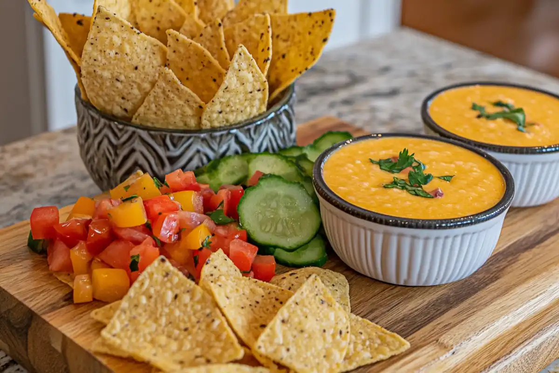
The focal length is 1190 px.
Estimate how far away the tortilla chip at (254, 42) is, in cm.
65.1
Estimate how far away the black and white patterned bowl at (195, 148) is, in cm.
63.7
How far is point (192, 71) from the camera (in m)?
0.632
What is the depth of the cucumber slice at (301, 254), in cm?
60.3
